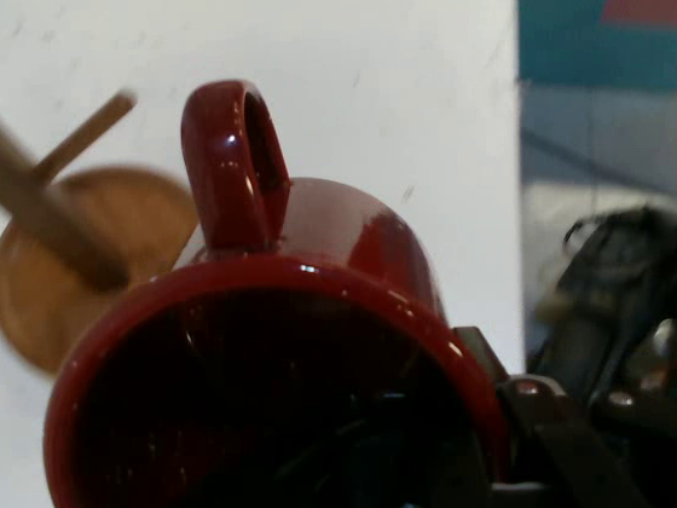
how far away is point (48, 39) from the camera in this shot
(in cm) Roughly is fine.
55

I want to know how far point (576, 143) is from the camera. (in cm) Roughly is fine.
114

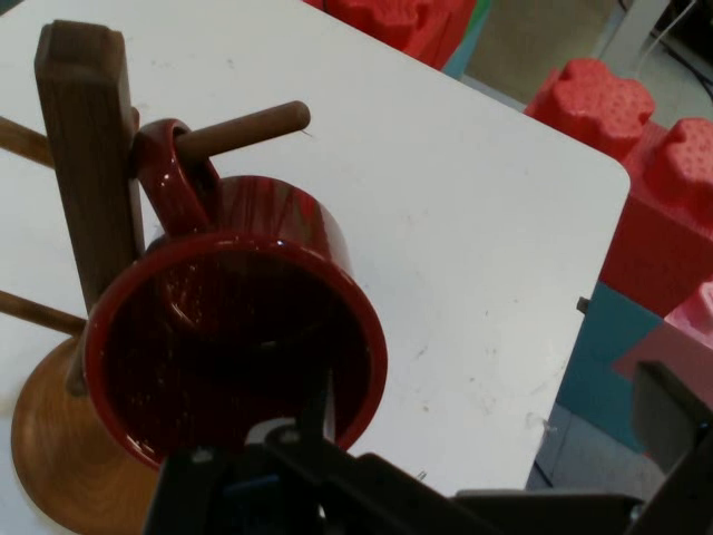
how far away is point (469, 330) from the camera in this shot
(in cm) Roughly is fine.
55

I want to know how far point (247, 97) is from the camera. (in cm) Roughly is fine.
65

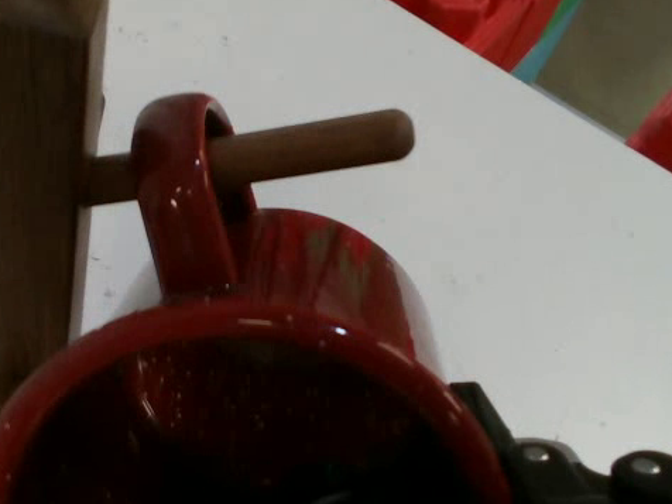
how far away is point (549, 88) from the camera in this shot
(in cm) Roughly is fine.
154

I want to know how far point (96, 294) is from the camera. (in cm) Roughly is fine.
47

